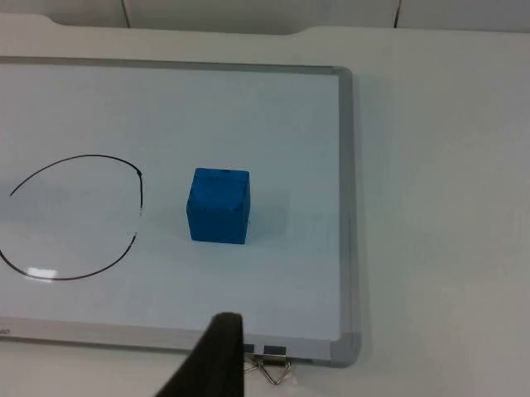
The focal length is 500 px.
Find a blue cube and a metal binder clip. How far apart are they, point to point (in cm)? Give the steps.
Blue cube: at (219, 206), depth ≈ 43.4 cm
Metal binder clip: at (273, 364), depth ≈ 39.7 cm
Gap across the image ≈ 13.3 cm
Depth gap = 43.4 - 39.7 = 3.7 cm
Distance = sqrt(gap across the image^2 + depth gap^2) = sqrt(13.3^2 + 3.7^2) = 13.8 cm
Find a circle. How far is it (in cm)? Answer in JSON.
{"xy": [67, 218], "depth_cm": 49.5}
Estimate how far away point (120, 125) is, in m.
0.585
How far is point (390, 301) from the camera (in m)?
0.432
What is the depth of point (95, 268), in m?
0.457
